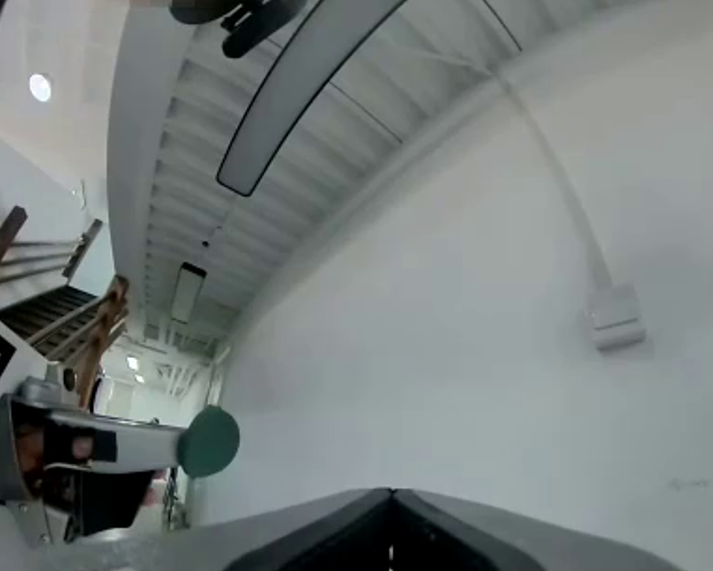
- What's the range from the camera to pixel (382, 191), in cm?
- Approx. 132.8 centimetres.
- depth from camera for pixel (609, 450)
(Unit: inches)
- Approx. 10.5 inches.
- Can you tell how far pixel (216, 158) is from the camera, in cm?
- Approx. 165.0 centimetres.
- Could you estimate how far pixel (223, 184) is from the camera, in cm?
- Approx. 137.0 centimetres.
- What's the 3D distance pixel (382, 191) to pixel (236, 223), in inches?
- Approx. 49.9 inches.
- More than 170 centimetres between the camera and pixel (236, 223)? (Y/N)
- Y.
